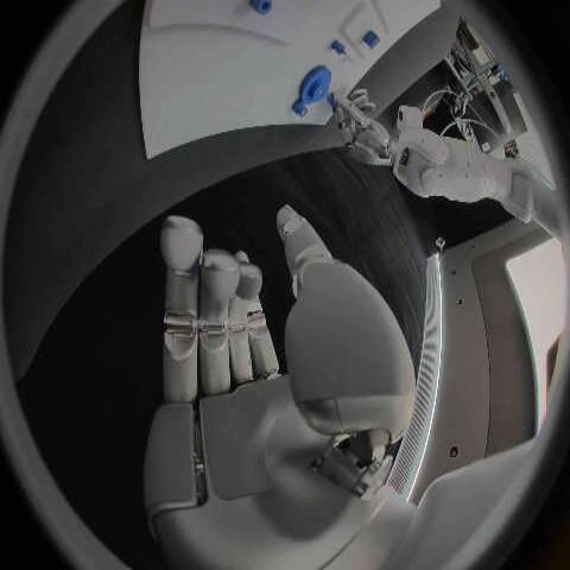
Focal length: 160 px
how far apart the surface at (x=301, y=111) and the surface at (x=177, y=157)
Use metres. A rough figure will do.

0.20 m

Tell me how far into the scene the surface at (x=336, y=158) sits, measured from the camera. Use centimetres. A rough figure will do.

115 cm

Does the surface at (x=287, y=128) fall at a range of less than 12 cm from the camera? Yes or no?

no

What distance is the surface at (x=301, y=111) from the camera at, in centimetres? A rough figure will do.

20 cm

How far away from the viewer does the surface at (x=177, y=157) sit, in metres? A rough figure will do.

0.15 m

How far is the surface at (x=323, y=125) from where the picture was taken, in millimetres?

330 mm

